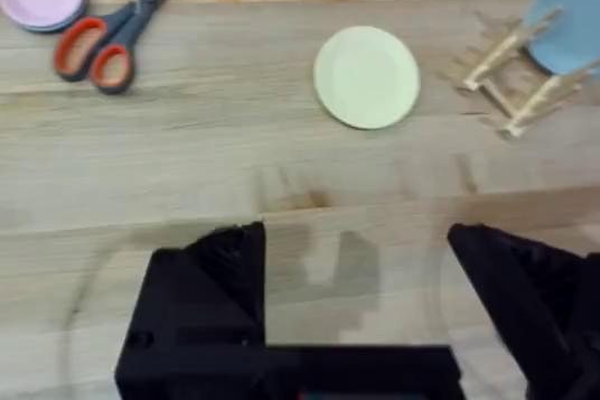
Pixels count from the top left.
Query: Would a 0.05 m slot accommodate the round cream plate at pixel (366,75) widthwise? Reply YES or NO.
Result: NO
Query: Estimate the distance from the camera to the small pink dish at pixel (53,14). (Unit: m) No need to be exact.
Result: approximately 0.40 m
